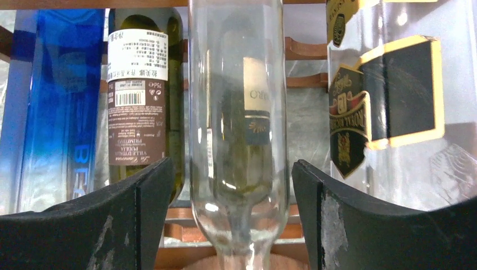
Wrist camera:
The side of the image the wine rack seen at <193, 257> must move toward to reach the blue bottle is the left.
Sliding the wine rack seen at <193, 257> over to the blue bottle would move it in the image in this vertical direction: up.
